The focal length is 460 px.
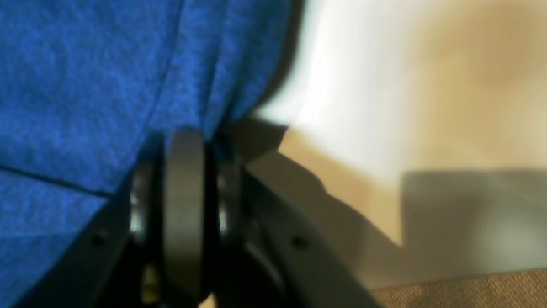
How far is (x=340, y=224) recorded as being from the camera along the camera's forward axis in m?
0.14

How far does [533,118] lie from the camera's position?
0.13 metres

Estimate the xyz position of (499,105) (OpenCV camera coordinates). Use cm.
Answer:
(5.5, -1.1, 12.7)

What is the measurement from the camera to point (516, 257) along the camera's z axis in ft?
0.43

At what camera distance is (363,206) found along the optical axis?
0.446 ft

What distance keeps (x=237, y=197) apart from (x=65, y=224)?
0.233 ft

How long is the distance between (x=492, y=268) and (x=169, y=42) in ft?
0.35

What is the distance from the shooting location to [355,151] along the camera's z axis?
0.13 meters

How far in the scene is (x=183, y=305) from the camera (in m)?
0.09

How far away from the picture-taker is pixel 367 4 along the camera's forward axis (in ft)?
0.42

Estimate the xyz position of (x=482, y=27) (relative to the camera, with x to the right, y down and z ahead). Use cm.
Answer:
(4.9, -3.0, 12.5)

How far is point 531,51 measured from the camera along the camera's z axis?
12.4cm

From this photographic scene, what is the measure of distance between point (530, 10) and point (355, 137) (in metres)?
0.05

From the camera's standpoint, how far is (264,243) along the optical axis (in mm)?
84

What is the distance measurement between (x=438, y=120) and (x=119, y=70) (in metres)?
0.09

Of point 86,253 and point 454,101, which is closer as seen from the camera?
point 86,253

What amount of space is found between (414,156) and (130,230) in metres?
0.08

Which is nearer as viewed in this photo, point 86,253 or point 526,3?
point 86,253

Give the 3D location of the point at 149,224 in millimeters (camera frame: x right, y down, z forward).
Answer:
(-25, 14, 89)

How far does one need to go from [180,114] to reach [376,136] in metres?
0.05
